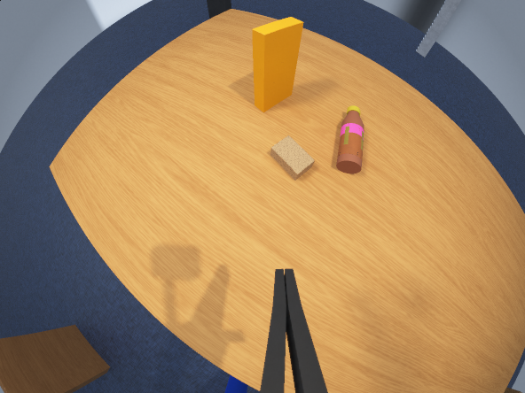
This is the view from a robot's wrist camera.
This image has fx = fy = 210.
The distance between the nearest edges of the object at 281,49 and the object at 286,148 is 90 millimetres.
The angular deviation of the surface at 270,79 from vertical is 0 degrees.
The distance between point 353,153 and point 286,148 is 120 millimetres.
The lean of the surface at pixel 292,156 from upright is 90 degrees.
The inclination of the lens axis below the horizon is 72 degrees.
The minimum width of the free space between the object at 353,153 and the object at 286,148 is 43 millimetres.
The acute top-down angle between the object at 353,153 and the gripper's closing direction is 75 degrees.
